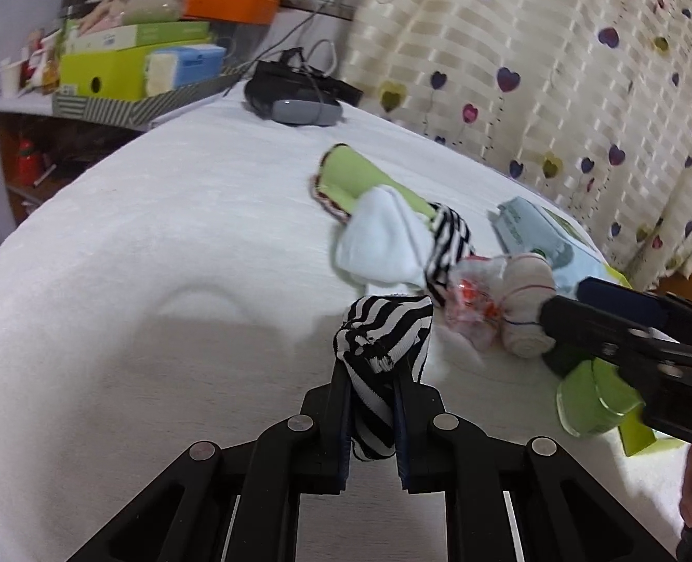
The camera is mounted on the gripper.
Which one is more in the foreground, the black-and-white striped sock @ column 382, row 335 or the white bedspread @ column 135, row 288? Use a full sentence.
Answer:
Of the black-and-white striped sock @ column 382, row 335 and the white bedspread @ column 135, row 288, the one in front from the camera's view is the black-and-white striped sock.
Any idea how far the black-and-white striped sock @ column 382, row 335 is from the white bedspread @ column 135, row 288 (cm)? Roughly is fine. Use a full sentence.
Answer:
The straight-line distance between the black-and-white striped sock @ column 382, row 335 and the white bedspread @ column 135, row 288 is 15 cm.
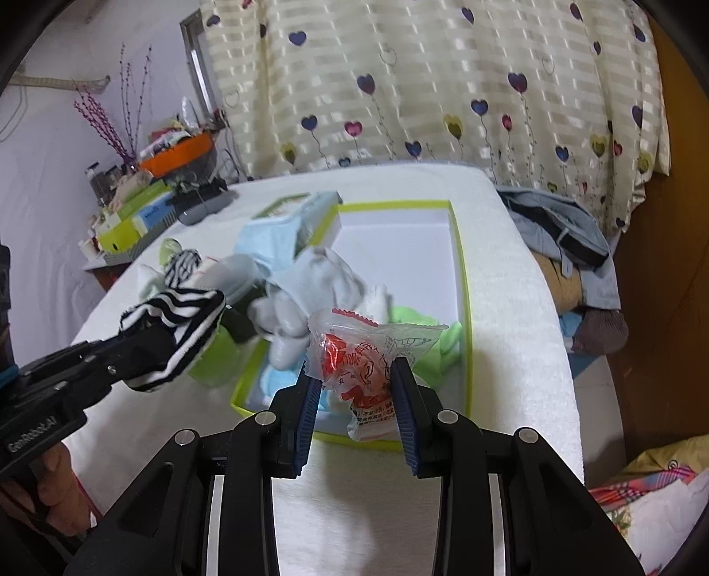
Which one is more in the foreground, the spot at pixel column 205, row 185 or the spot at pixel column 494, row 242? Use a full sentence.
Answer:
Of the spot at pixel column 205, row 185 and the spot at pixel column 494, row 242, the one in front from the camera's view is the spot at pixel column 494, row 242.
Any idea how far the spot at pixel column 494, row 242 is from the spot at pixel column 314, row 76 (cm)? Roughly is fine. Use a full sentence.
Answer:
The straight-line distance between the spot at pixel column 494, row 242 and the spot at pixel column 314, row 76 is 65 cm.
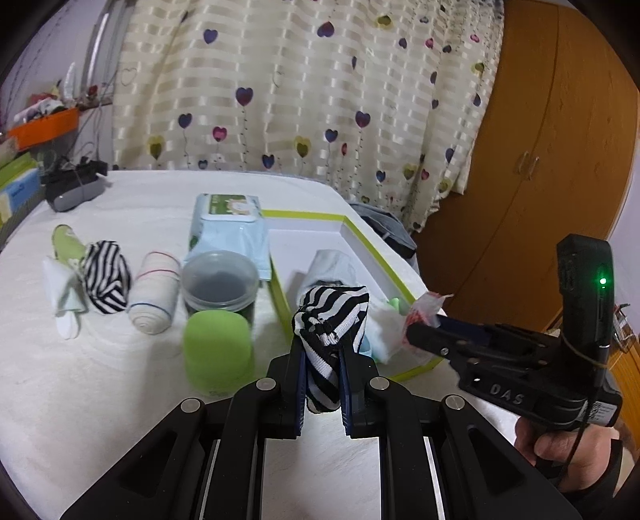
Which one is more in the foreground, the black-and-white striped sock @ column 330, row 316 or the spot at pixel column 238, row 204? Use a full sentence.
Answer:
Of the black-and-white striped sock @ column 330, row 316 and the spot at pixel column 238, row 204, the one in front from the camera's view is the black-and-white striped sock @ column 330, row 316.
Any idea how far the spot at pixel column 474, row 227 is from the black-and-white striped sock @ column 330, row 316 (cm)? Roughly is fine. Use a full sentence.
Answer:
The straight-line distance between the spot at pixel column 474, row 227 and the black-and-white striped sock @ column 330, row 316 is 101 cm.
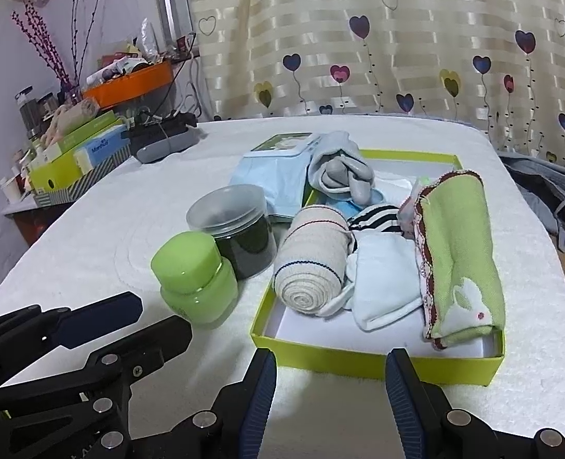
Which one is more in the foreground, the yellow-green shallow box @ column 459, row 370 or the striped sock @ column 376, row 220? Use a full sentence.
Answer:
Of the yellow-green shallow box @ column 459, row 370 and the striped sock @ column 376, row 220, the one in front from the camera's view is the yellow-green shallow box.
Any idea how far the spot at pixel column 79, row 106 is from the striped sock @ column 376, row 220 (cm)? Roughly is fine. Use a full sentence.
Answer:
The straight-line distance between the spot at pixel column 79, row 106 and the striped sock @ column 376, row 220 is 87 cm.
